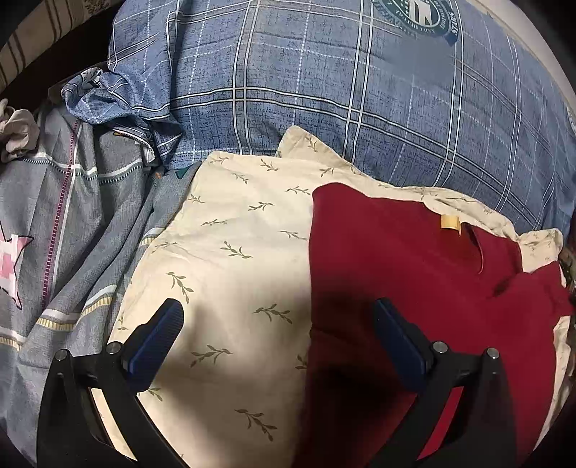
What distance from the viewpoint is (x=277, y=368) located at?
0.119 m

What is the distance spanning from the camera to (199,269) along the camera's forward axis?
0.147 meters

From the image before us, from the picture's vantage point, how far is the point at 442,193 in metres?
0.257

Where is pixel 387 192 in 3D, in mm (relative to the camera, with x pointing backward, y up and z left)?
(-245, 54, -136)

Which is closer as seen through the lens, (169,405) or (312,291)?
(169,405)

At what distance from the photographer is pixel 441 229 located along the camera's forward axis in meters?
0.216

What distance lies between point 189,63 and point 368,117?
0.868ft

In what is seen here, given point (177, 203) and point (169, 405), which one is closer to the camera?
point (169, 405)

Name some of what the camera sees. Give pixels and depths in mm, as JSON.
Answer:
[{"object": "blue plaid quilt", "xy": [360, 108], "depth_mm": 235}, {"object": "cream pillow", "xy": [230, 252], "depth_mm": 159}, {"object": "red shirt", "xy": [414, 288], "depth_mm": 132}]

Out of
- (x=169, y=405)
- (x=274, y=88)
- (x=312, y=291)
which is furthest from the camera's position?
(x=274, y=88)

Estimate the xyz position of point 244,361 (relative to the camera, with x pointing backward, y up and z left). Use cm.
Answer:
(-12.2, -7.8, 2.0)

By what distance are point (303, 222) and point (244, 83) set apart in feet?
0.647

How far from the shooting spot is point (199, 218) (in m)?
0.207

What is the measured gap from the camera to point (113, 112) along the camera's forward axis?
204 millimetres

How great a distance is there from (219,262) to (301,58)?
0.264 m

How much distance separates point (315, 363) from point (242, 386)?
46mm

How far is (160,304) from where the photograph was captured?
0.426 ft

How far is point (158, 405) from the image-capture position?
0.089 metres
